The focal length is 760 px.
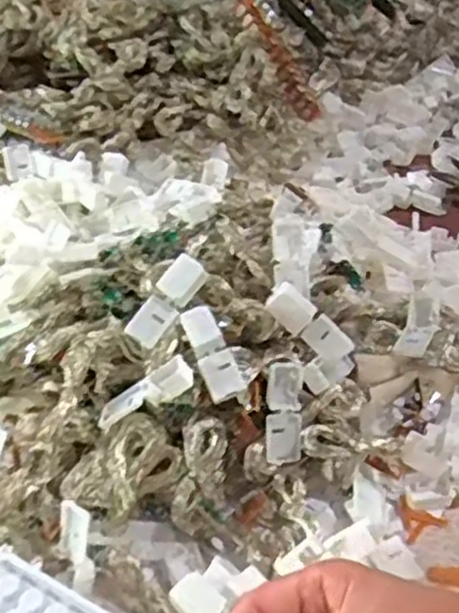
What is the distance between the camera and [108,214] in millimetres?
570

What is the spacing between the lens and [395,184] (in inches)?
26.08

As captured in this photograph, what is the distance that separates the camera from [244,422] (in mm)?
431

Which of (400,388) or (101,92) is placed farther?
(101,92)

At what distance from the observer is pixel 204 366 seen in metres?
0.42

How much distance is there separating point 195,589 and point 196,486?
0.06 metres

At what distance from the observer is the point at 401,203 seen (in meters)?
0.66

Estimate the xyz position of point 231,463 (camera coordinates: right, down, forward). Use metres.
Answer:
(0.001, 0.089, 0.438)

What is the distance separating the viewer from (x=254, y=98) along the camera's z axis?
26.25 inches

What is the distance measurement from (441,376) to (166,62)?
0.39 meters

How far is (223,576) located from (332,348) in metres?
0.14

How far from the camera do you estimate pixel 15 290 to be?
0.51 m

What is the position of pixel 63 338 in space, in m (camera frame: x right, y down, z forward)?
(-0.096, 0.019, 0.457)

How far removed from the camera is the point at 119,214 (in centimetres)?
56.4

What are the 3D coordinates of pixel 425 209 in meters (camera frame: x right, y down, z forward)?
(0.171, -0.084, 0.651)

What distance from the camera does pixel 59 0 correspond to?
758 millimetres

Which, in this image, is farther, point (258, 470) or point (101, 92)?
point (101, 92)

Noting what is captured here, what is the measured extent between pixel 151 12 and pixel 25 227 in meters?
0.25

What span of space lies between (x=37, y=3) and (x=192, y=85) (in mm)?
206

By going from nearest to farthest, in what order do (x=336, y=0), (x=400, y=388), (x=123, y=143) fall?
(x=400, y=388) → (x=123, y=143) → (x=336, y=0)

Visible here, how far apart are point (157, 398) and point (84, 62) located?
37.6 centimetres

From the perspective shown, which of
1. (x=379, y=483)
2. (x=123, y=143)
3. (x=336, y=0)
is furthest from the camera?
(x=336, y=0)

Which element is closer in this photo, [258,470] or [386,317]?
[258,470]
